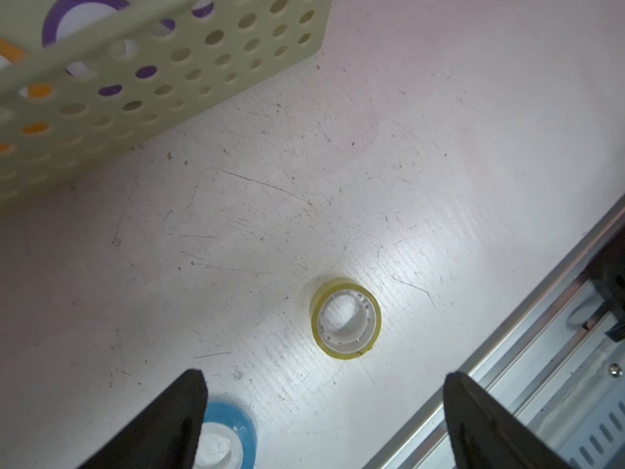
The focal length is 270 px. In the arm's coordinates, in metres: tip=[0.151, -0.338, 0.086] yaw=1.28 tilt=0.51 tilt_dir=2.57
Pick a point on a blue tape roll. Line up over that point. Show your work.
Blue tape roll: pixel (229, 435)
Going straight down, the gripper lands at: (311, 332)
Gap right in the picture ~ -0.048 m
Gap up in the picture ~ -0.060 m
Picture right, in the arm's axes = (cos(yaw), sin(yaw)) = (cos(1.28), sin(1.28)) = (0.287, 0.958)
Picture up, in the arm's axes = (-sin(yaw), cos(yaw)) = (-0.958, 0.287)
Move = gap right * picture right + gap up * picture up = -0.048 * (0.287, 0.958) + (-0.060) * (-0.958, 0.287) = (0.044, -0.063) m
Goal = tip + move = (0.151, -0.338) + (0.044, -0.063) = (0.195, -0.401) m
Length of the move = sqrt(0.044**2 + (-0.063)**2) = 0.077 m
Lined up already (within 0.02 m)? 0.077 >= 0.02, so no
